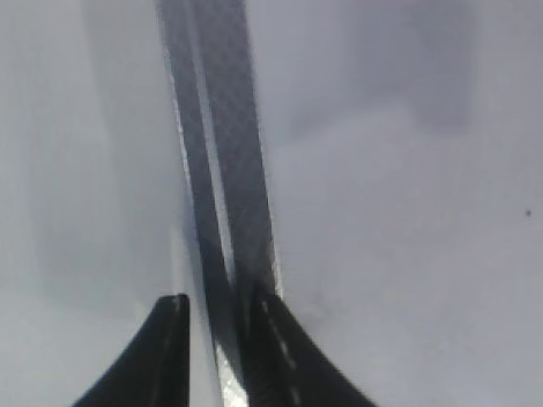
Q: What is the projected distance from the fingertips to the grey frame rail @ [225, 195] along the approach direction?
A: Looks like 1.1 cm.
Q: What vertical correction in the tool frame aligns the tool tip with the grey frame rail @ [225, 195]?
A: Looks like 3.2 cm up.
